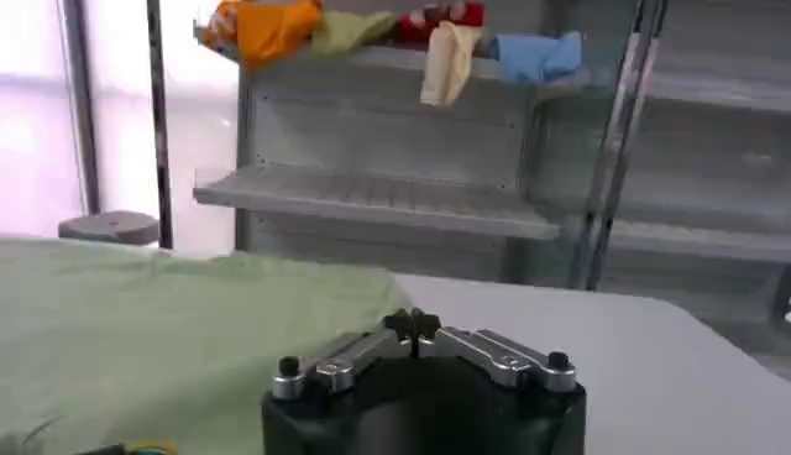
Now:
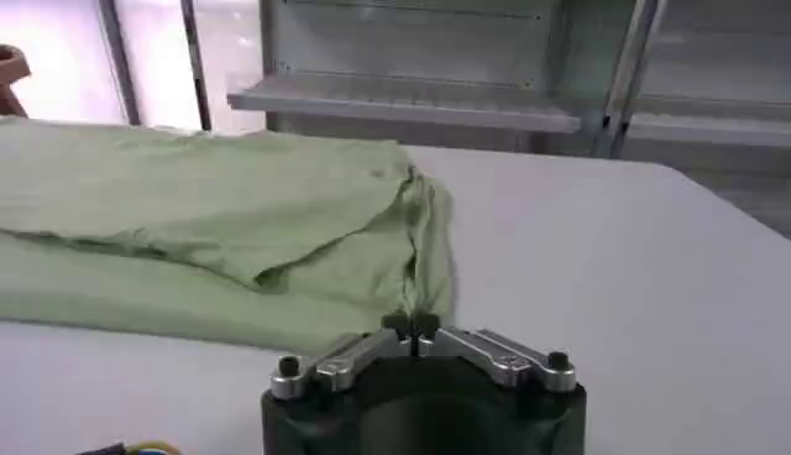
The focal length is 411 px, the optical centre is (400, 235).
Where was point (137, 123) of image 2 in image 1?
[96, 209]
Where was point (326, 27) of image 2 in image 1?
[305, 124]
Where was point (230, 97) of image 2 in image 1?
[197, 191]
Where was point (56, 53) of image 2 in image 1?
[18, 134]
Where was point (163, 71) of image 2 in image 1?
[132, 156]
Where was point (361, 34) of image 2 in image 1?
[339, 132]
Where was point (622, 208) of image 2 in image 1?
[646, 371]
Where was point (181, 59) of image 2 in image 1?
[152, 146]
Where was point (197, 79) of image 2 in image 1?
[161, 168]
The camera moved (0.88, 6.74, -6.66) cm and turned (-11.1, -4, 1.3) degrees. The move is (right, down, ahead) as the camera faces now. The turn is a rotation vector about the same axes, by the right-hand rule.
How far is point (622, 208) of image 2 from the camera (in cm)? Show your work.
In image 1: (646, 371)
Lens distortion: small
Corrected for the turn = (646, 371) rotated by (11.1, 4, -1.3) degrees = (677, 285)
Disparity in y = 285 − 208 = 77 px
Pixels from centre = 285 − 235 = 50 px
Depth = (focal length × move down − pixels from centre × move ahead) ÷ disparity = (411 × 6.74 − 50 × (-6.66)) ÷ 77 = (2770.14 − (-333)) ÷ 77 = 3103.14 ÷ 77 = 40.3 cm
